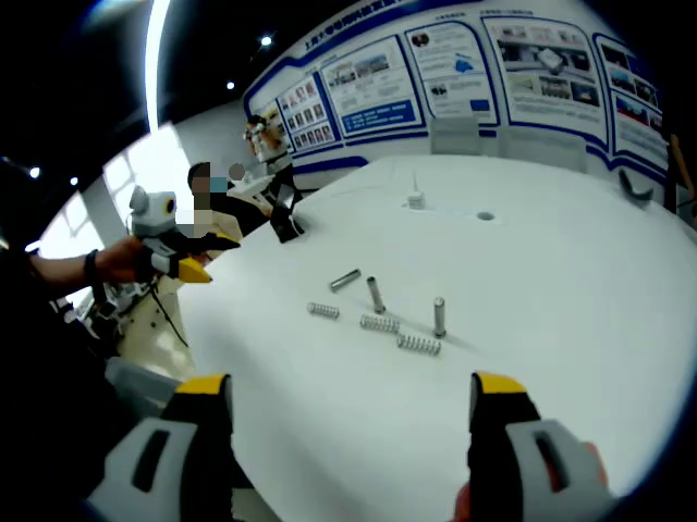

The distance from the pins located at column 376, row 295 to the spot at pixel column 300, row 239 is 13.5 inches.
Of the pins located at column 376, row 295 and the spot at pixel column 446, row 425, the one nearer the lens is the spot at pixel column 446, row 425.
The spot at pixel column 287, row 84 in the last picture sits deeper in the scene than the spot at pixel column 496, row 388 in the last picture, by 92.8 inches.
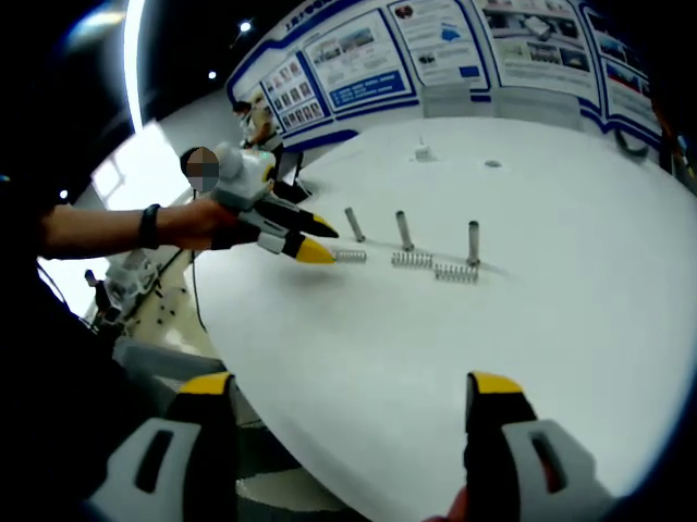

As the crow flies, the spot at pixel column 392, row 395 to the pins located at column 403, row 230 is 7.5 inches.
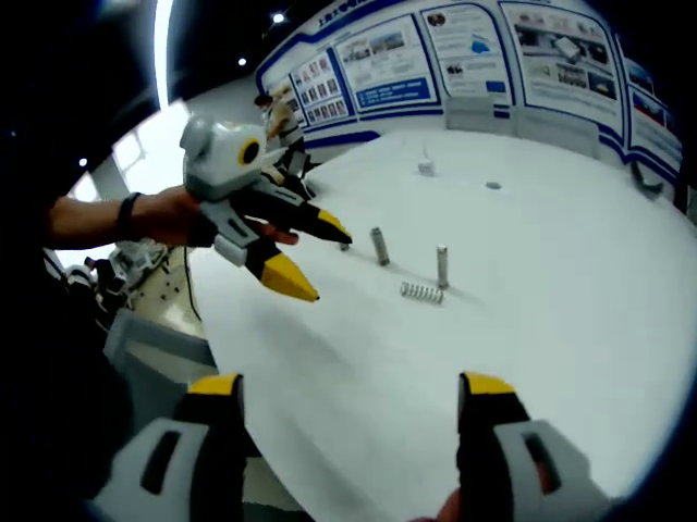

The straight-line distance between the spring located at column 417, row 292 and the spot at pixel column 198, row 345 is 13.4 inches.
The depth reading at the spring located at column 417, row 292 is 10.4 inches.
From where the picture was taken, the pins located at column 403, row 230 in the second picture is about 11.0 inches away.
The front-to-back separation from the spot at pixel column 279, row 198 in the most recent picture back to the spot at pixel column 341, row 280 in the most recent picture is 4.1 inches.
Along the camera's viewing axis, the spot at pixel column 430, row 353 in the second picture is 7.6 inches out.
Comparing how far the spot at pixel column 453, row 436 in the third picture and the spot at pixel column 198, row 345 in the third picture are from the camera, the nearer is the spot at pixel column 453, row 436 in the third picture.
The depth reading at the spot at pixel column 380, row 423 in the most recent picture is 6.7 inches.
